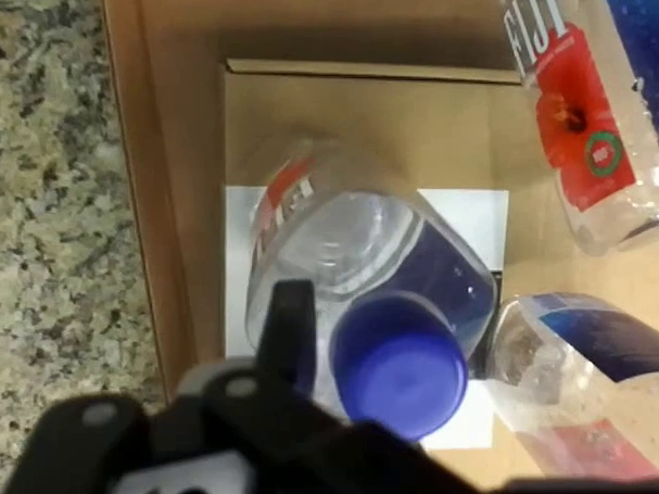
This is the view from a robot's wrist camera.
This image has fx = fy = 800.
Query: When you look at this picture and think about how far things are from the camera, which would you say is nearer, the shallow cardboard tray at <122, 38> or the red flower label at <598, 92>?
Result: red flower label
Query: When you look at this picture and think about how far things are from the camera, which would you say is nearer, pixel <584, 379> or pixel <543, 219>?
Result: pixel <584, 379>
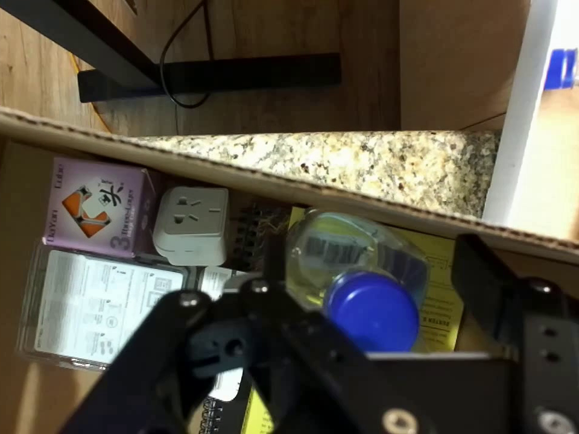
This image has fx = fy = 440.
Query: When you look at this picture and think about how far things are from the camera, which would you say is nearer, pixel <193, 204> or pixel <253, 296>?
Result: pixel <253, 296>
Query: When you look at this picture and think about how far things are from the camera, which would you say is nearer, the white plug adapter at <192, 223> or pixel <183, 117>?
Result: white plug adapter at <192, 223>
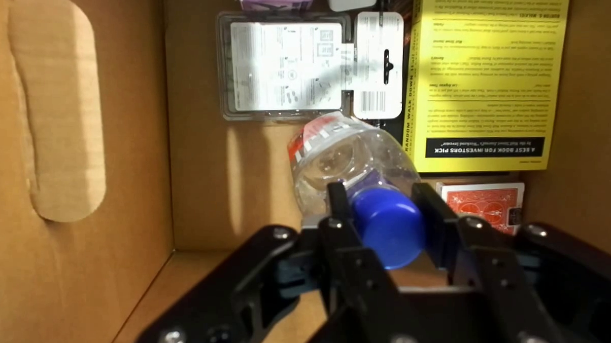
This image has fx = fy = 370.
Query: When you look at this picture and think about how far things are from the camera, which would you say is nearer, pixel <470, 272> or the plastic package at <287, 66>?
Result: pixel <470, 272>
